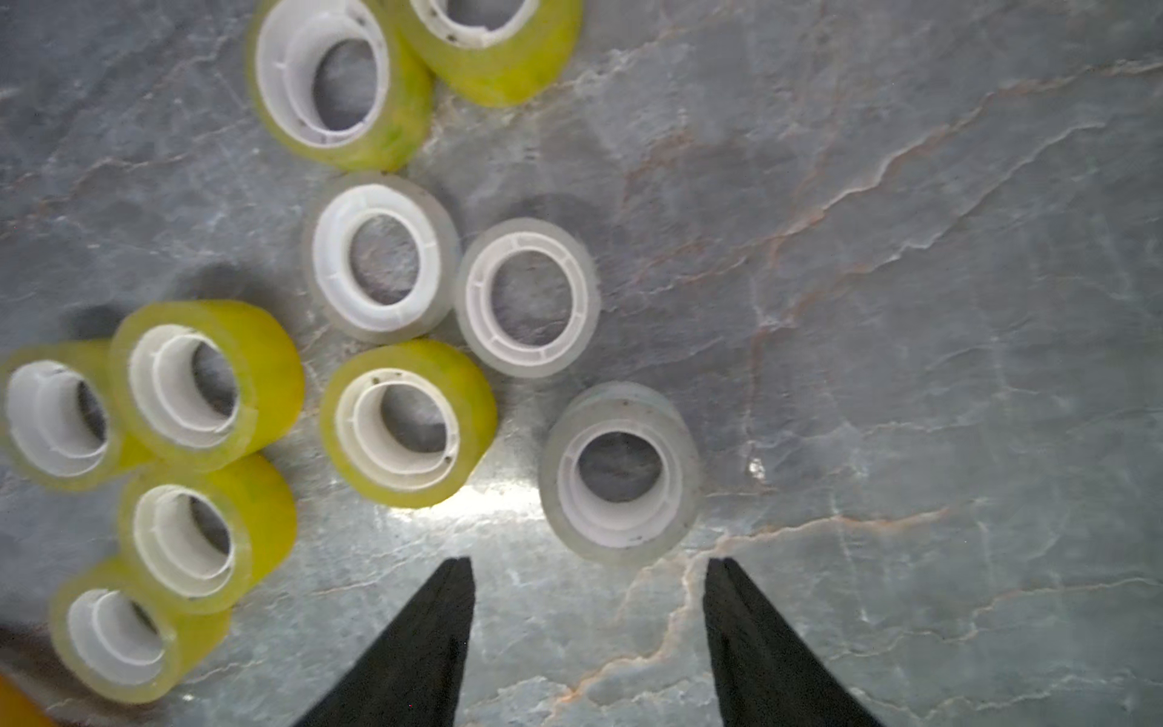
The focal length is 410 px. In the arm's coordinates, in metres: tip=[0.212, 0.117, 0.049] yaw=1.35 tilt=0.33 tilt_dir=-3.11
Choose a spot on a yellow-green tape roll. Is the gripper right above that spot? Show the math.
Yellow-green tape roll: pixel (401, 478)
Going straight down, the gripper lands at: (593, 524)
Gap right in the image ≈ -0.058 m
Gap up in the image ≈ 0.011 m
Image right, in the arm's axes = (cos(yaw), sin(yaw)) = (cos(1.35), sin(1.35)) = (0.219, 0.976)
Image up, in the arm's axes = (-sin(yaw), cos(yaw)) = (-0.976, 0.219)
Move = gap right × image right + gap up × image up = -0.058 × (0.219, 0.976) + 0.011 × (-0.976, 0.219) = (-0.023, -0.054) m
Goal = tip + move = (0.212, 0.117) + (-0.023, -0.054) = (0.189, 0.063) m
Distance to move = √((-0.023)² + (-0.054)²) = 0.059 m
Lined up (within 0.02 m)? 0.059 ≥ 0.02, so no
